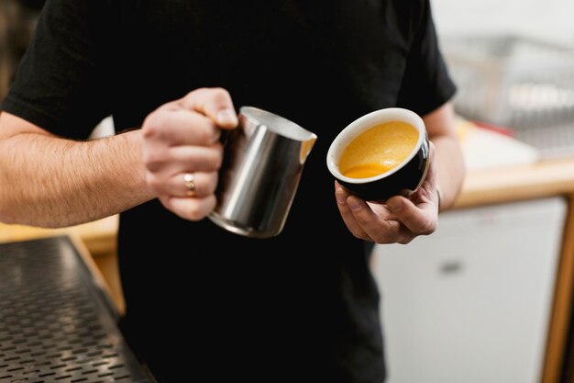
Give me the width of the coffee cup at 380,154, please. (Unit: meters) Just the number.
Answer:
0.10
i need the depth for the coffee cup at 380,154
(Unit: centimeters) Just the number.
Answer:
113
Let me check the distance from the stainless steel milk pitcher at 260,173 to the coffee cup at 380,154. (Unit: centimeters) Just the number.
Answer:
18
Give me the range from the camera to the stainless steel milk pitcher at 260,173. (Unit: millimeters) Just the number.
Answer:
979
